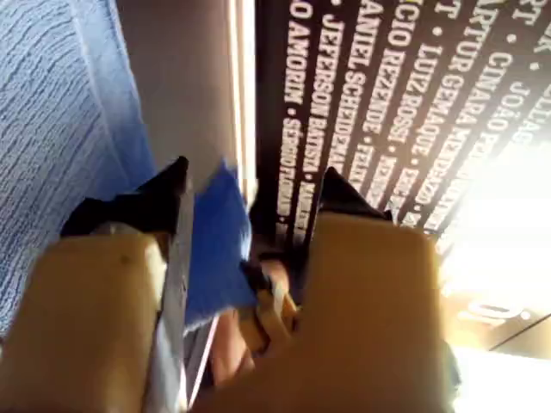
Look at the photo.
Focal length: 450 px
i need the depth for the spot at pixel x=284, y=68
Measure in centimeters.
67.1 centimeters
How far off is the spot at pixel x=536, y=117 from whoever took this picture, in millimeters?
641 millimeters
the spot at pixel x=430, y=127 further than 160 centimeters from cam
No
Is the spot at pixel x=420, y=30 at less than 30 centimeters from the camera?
No
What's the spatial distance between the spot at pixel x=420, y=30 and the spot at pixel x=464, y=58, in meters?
0.073 meters
